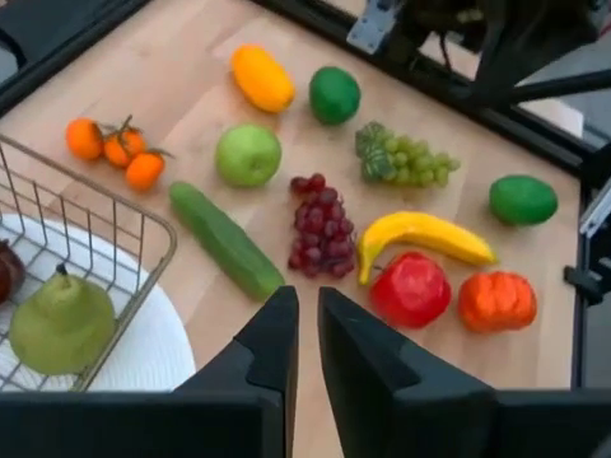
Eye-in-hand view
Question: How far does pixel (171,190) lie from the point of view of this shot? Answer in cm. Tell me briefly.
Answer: Seen from the camera, pixel (171,190) lies at a depth of 42.8 centimeters.

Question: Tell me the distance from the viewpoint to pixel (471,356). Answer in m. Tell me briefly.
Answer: From the lens, pixel (471,356) is about 0.478 meters away.

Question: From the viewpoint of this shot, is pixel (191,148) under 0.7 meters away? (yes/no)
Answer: Yes

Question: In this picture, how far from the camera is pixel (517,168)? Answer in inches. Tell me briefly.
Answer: From the viewpoint of this photo, pixel (517,168) is 26.4 inches away.

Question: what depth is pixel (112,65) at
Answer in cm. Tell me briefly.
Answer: Along the camera's viewing axis, pixel (112,65) is 51.4 centimeters out.

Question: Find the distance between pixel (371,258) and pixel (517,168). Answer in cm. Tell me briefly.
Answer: The distance separating pixel (371,258) and pixel (517,168) is roughly 34.5 centimeters.

